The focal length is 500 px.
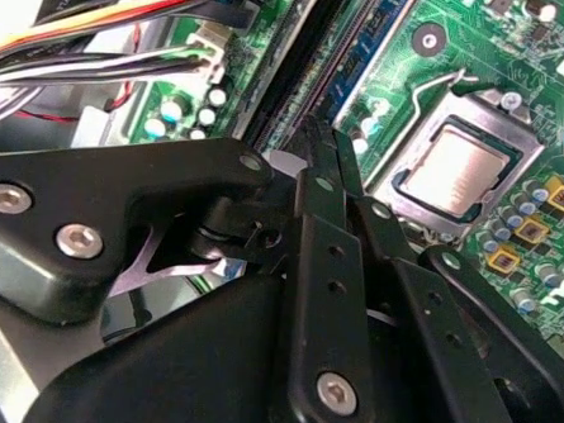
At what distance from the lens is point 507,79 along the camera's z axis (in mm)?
178

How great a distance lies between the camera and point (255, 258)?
112 millimetres

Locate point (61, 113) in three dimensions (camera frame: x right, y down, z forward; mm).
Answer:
(-93, -41, 209)

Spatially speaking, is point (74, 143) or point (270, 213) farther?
point (74, 143)

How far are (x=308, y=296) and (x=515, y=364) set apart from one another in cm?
5.2

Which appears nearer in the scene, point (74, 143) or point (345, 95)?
point (345, 95)

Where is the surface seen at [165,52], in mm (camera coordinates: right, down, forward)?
(-34, -47, 145)

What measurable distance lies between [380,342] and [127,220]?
5.0 centimetres

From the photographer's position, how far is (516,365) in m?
0.104

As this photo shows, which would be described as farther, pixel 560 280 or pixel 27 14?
pixel 560 280

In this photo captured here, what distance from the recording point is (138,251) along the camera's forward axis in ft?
0.340

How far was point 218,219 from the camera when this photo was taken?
11.2cm

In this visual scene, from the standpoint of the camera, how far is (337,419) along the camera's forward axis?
0.210 feet

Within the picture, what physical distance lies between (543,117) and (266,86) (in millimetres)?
106

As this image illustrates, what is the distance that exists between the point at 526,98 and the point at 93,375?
17.6cm

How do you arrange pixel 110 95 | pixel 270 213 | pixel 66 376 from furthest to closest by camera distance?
pixel 110 95, pixel 270 213, pixel 66 376

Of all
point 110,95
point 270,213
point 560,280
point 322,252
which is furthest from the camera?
point 560,280

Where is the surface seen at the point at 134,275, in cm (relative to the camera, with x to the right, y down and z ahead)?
(-3.1, 1.3, 10.6)

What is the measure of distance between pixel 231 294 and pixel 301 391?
0.080 ft

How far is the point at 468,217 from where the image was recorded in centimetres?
20.6

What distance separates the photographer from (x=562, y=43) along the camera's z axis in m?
0.170

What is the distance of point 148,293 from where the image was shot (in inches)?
10.16

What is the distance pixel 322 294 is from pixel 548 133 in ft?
0.487
